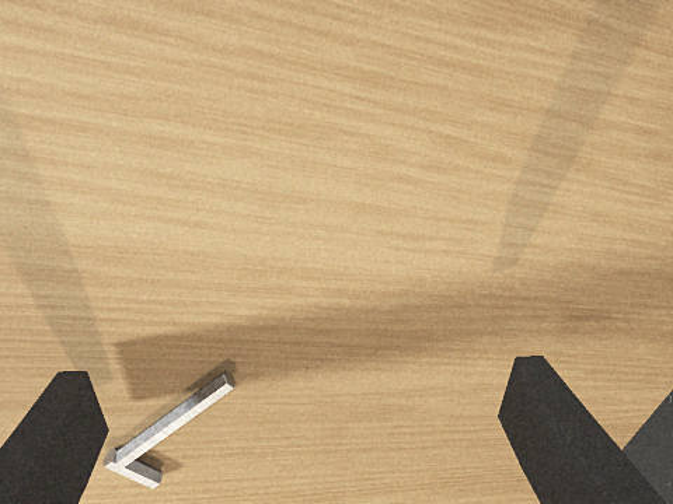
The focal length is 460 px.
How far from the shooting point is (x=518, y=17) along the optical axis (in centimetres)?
10.2

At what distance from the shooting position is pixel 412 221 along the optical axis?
0.123 m

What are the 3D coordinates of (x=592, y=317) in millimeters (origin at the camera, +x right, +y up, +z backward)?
(88, -22, -163)

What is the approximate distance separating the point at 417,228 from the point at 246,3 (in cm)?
6.8

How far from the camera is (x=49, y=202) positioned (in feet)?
0.312

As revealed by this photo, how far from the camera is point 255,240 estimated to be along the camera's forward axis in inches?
4.44

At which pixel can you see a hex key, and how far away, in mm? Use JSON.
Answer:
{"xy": [160, 429], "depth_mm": 131}

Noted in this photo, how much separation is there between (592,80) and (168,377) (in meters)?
0.134

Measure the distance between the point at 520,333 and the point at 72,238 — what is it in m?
0.137

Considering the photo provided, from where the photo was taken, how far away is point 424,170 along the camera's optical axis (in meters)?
0.115

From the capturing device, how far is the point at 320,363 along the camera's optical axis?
0.462 feet

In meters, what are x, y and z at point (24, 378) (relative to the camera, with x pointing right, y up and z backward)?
(-0.081, -0.033, -0.116)

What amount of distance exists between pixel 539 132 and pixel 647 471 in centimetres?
21.5

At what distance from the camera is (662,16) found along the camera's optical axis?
11.1cm

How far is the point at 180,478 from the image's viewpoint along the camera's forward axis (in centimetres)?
15.2
